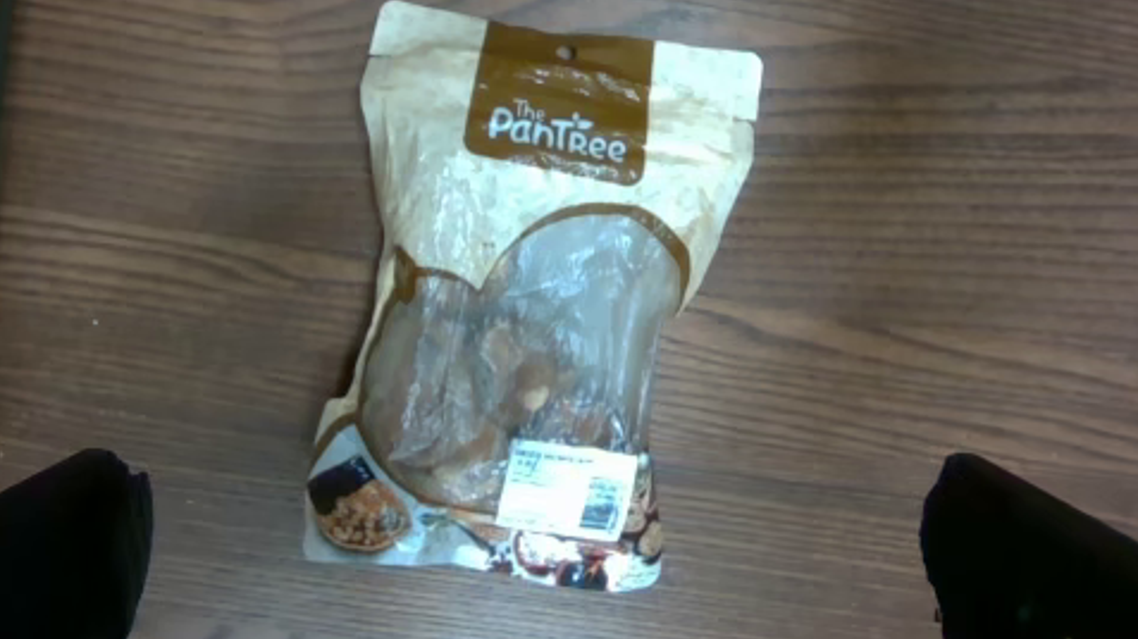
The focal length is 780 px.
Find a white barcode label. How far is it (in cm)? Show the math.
Position in the image: (573, 492)
Opposite edges: (503, 481), (633, 501)
Size in the image = sqrt((633 - 503)^2 + (501 - 481)^2) = 132 px
Physical size ≈ 5.1 cm
Depth = focal length * physical size / size in the image = 780 * 5.1 / 132 = 30.1 cm
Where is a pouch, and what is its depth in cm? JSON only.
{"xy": [545, 296], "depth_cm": 29.7}
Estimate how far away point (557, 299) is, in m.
0.297
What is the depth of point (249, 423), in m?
0.323
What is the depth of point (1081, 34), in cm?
34.2
